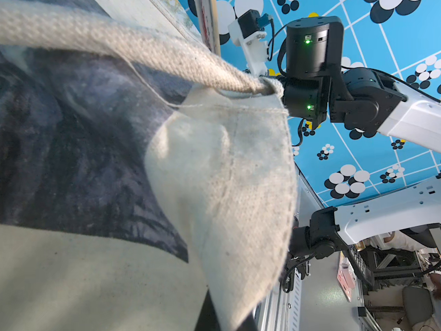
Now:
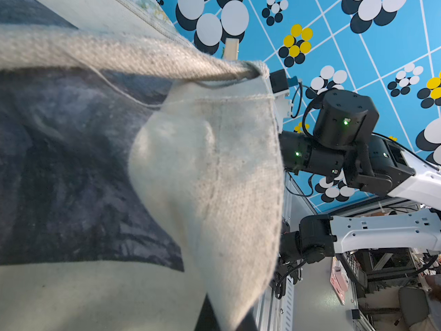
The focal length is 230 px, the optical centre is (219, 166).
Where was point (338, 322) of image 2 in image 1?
[344, 319]
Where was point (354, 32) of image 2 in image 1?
[374, 22]
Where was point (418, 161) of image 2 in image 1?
moved
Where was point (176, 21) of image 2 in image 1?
[188, 7]
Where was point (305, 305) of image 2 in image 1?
[312, 301]
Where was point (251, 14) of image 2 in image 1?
[266, 2]
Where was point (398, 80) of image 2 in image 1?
[417, 74]
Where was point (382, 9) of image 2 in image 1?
out of view
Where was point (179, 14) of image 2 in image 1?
[191, 0]
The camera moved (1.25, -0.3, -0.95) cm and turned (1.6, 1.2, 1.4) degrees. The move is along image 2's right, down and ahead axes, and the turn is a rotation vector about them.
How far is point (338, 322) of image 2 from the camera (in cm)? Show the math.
Same point in image 1: (344, 319)
Lens distortion: small, but non-square pixels can throw off triangulation
Depth by eye ≈ 71.7 cm
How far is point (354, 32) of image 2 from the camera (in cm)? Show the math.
Same point in image 1: (374, 22)
Lens distortion: small, but non-square pixels can throw off triangulation
Depth by eye ≈ 56.0 cm
